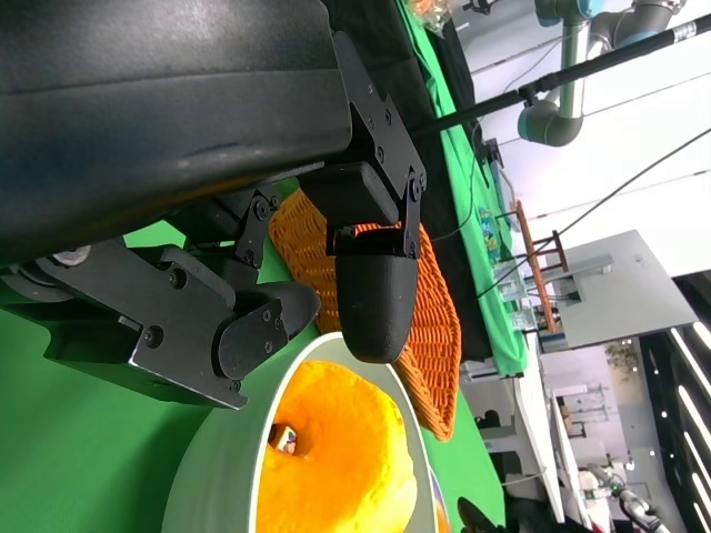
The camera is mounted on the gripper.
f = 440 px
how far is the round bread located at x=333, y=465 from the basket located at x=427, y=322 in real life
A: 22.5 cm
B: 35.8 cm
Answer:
B
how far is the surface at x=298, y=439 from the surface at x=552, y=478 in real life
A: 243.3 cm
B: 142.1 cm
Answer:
B
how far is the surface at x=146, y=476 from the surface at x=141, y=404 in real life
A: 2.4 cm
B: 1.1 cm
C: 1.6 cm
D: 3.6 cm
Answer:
D
